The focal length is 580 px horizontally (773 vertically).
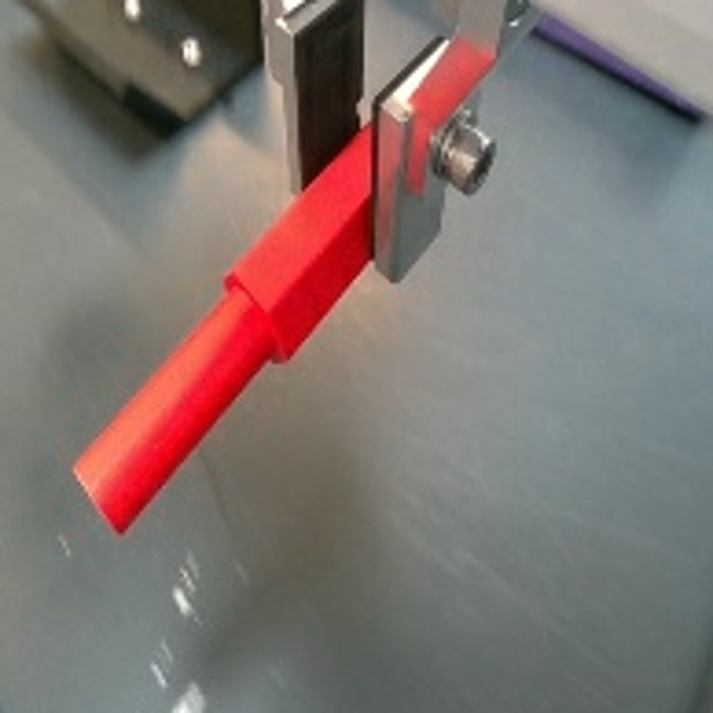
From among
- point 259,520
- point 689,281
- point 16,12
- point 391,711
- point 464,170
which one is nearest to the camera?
point 464,170

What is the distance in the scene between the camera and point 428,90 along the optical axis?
121 millimetres

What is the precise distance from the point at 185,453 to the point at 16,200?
0.617 feet

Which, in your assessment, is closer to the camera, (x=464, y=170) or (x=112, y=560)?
(x=464, y=170)

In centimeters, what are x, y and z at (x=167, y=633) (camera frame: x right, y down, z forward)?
(-6.0, 6.6, 18.2)

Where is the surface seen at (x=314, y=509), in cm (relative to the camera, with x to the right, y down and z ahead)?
(-1.5, 4.0, 20.3)

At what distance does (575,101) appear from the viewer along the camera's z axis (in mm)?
307

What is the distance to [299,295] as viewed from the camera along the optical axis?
0.141 metres

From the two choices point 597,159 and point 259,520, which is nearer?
point 259,520

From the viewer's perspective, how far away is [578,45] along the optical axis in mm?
320

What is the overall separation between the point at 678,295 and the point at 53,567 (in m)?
0.258

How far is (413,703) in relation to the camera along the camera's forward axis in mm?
177

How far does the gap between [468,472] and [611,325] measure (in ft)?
0.275

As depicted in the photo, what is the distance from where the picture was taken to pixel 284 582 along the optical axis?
0.191m

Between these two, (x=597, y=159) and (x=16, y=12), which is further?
(x=16, y=12)

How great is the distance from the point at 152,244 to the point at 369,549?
141mm

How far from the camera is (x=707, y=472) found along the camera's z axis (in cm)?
21.5

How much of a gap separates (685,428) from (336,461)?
13.3 centimetres

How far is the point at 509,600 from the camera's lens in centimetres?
19.2

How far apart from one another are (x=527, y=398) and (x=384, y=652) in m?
0.091

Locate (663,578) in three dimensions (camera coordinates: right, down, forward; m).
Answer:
(0.102, 0.056, 0.197)

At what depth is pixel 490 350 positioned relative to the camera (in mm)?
234

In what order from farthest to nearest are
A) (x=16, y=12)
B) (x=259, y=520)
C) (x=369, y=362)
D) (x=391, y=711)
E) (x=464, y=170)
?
(x=16, y=12)
(x=369, y=362)
(x=259, y=520)
(x=391, y=711)
(x=464, y=170)
